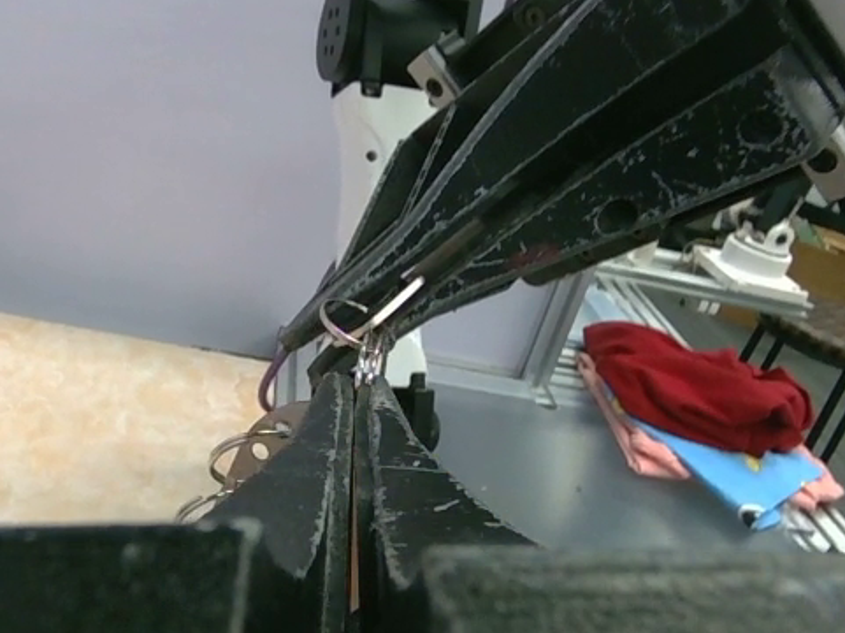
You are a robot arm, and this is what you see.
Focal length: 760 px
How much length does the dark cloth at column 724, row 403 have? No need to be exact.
23 cm
